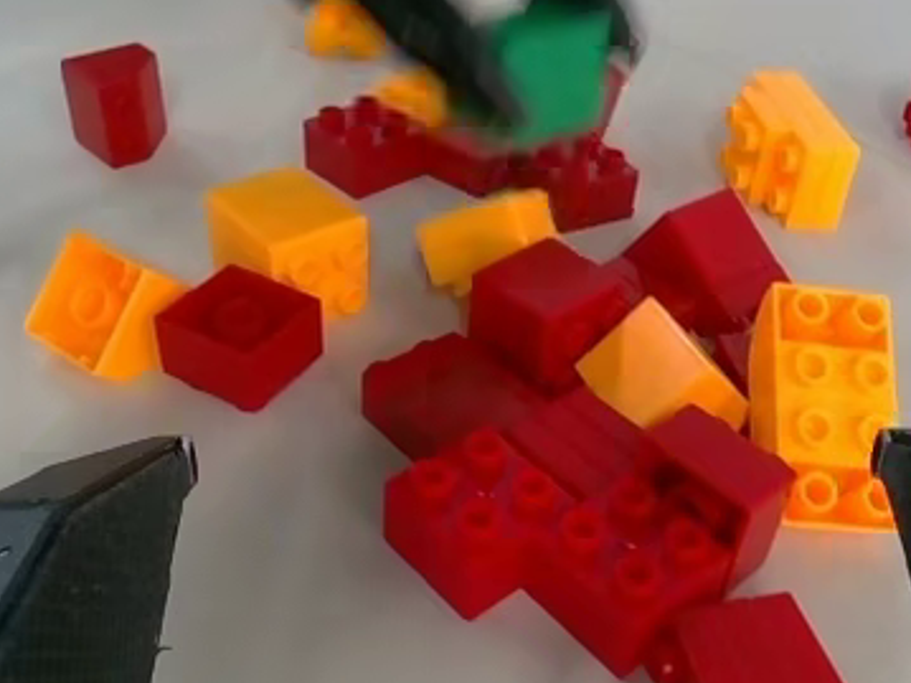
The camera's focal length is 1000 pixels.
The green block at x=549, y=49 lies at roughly 27.5 centimeters from the camera.
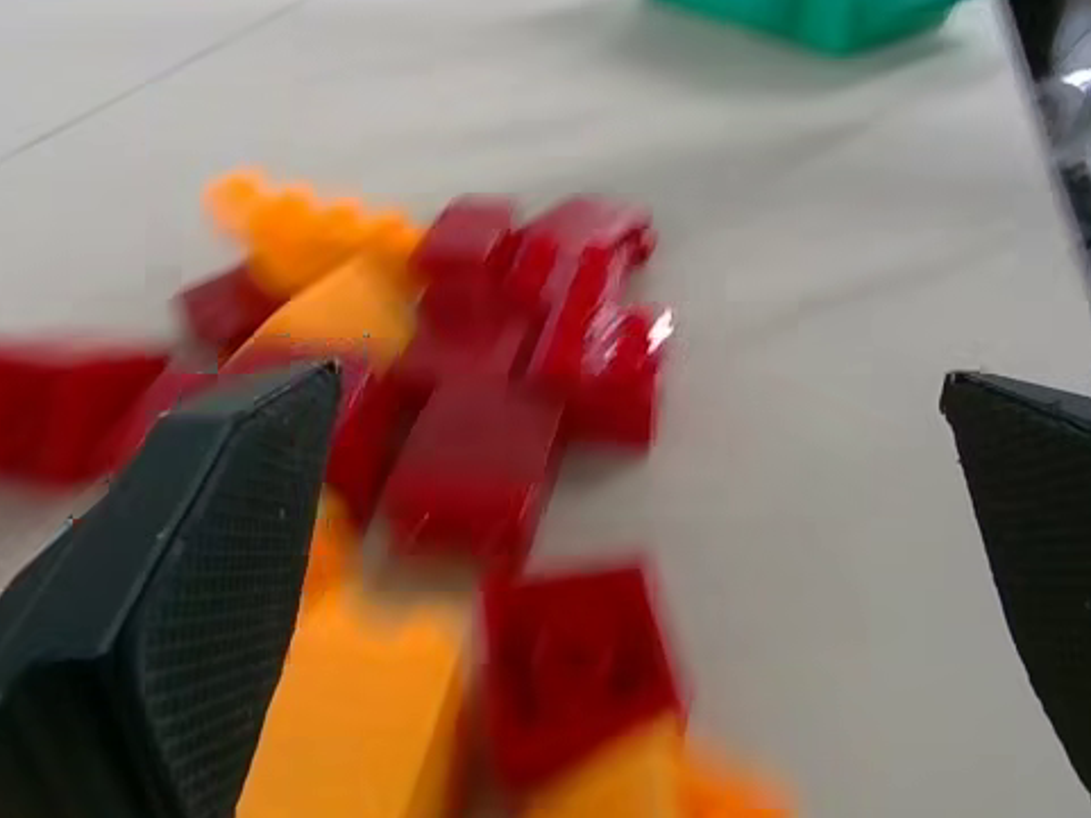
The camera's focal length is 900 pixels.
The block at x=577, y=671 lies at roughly 13.5 centimeters from the camera.
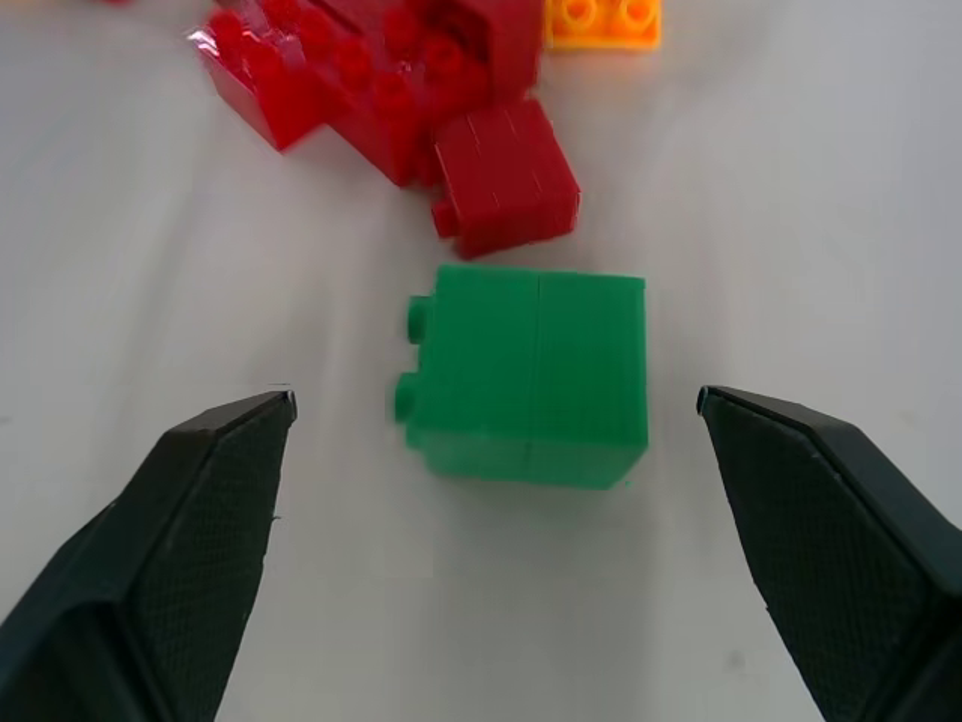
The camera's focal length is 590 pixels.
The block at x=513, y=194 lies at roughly 13.8 centimeters from the camera.
